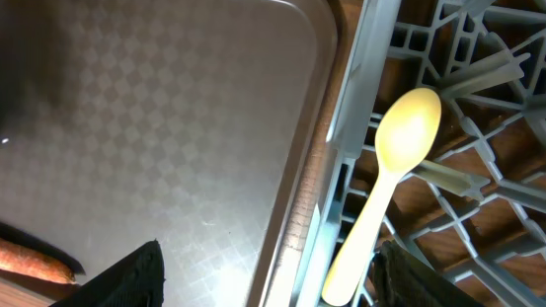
From the lens, pixel 151,298 is about 8.7 centimetres away.
The camera is separated from pixel 424,242 by 22.7 centimetres.
The z-distance from the camera to pixel 248,300 is 25.2 centimetres.
Ranking pixel 212,143 and pixel 445,66 by depth, the farther comes out as pixel 212,143.
As far as I can tell, pixel 322,17 is 22.8 centimetres from the camera.
